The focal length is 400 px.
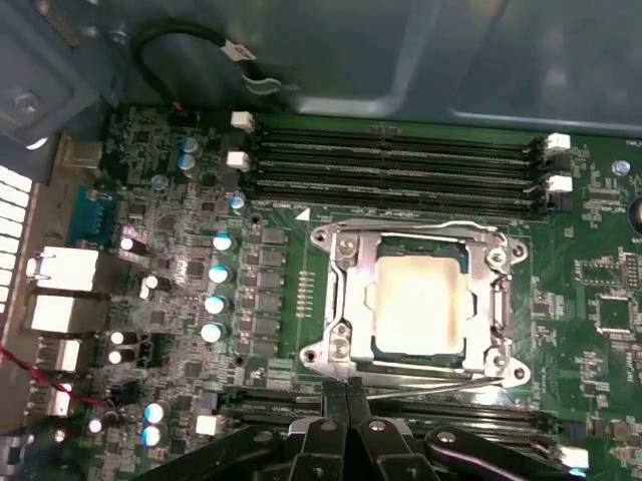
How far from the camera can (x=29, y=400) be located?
162mm

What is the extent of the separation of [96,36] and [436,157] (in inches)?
6.01

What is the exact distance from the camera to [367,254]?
0.182 meters

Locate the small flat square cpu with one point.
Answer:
[416, 306]

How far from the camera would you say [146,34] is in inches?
5.78

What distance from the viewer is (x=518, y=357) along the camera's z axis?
0.588ft

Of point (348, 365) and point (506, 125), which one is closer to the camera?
point (348, 365)

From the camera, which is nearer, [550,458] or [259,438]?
[259,438]

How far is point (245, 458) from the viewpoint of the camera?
96mm

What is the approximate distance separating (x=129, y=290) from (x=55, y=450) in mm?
73

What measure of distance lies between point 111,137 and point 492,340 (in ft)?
0.673

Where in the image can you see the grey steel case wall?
(421, 60)

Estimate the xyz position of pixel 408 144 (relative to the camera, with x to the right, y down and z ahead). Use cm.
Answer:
(4.4, -4.9, 19.4)

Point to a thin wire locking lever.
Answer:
(401,226)

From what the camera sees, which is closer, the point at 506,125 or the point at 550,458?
the point at 550,458

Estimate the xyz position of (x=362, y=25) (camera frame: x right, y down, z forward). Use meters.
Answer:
(0.016, -0.080, 0.144)

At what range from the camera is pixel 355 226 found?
0.187 metres

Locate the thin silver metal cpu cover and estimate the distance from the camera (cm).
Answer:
(346, 291), 18.0 cm

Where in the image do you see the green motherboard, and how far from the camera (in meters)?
[602,230], 0.190 meters

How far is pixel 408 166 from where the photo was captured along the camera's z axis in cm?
19.4

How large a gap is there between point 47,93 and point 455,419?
0.202 m

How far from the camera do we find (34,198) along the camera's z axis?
0.159m
